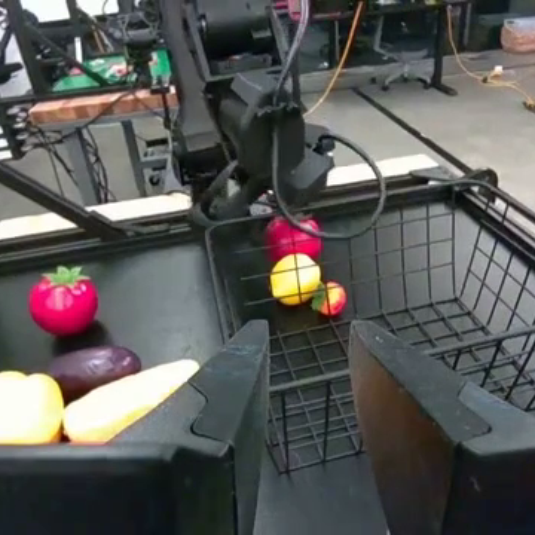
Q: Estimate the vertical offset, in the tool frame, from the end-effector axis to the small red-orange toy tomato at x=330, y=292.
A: 15.0 centimeters down
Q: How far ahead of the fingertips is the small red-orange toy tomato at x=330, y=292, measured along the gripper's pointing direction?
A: 36.9 centimeters
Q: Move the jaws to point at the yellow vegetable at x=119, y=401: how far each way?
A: 13.7 centimeters to the left, 18.9 centimeters down
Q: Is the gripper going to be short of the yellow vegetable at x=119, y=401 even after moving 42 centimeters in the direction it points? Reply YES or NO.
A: NO
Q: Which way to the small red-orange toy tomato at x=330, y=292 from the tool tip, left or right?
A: Right
